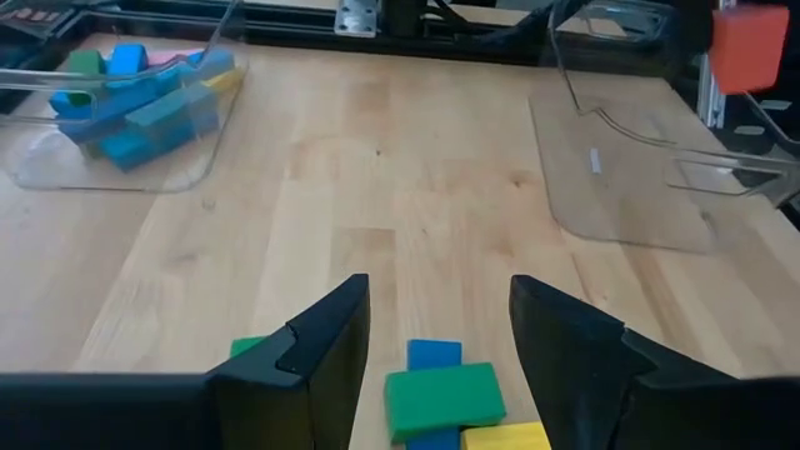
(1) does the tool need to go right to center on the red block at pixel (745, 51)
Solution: Yes.
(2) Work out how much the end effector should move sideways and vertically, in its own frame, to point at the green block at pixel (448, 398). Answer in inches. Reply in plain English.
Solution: The sideways and vertical offset from the gripper's axis to the green block at pixel (448, 398) is 0.5 in to the right and 4.0 in down.
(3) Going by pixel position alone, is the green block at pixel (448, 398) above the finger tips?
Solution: No.
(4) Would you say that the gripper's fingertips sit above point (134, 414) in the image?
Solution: Yes.
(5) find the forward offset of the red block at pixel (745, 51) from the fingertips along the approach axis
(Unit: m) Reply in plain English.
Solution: Along the gripper's pointing direction, the red block at pixel (745, 51) lies ahead of the fingertips by 0.171 m.
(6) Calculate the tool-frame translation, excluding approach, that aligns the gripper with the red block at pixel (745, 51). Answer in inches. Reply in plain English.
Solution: To line the gripper up with the red block at pixel (745, 51) in its own frame, it should move 7.8 in to the right and 2.9 in up.
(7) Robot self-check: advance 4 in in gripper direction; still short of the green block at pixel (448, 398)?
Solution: No.
